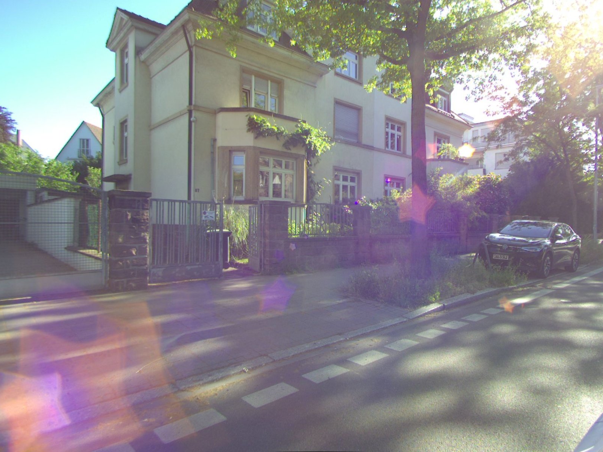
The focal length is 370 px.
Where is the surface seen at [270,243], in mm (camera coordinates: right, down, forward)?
(-766, 403, 9300)

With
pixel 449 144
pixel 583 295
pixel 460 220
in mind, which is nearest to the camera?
pixel 583 295

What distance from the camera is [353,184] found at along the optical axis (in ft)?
62.2

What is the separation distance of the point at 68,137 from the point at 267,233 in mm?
56496

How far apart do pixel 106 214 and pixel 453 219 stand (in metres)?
13.3

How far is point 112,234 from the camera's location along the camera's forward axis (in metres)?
7.09

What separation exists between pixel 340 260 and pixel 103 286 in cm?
615

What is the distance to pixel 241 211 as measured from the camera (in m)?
13.4

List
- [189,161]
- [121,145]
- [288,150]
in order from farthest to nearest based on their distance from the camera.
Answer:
1. [121,145]
2. [288,150]
3. [189,161]

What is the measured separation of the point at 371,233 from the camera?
1222 cm

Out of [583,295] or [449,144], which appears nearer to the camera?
[583,295]

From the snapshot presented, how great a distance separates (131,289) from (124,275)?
11.0 inches

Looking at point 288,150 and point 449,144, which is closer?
point 288,150

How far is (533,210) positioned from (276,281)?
25.6 metres

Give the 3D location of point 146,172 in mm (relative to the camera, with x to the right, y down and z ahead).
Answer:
(-6662, -2234, 16438)

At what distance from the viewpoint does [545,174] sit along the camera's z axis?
2638cm

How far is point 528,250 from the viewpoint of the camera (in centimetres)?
1027

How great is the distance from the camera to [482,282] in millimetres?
8408

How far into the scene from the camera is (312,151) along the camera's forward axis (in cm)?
1528

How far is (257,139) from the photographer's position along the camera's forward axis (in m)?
13.5

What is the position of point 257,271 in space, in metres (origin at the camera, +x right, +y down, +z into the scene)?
(-1.12, 1.12, 9.63)

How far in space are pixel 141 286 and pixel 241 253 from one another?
15.8ft

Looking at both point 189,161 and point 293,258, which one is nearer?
point 293,258
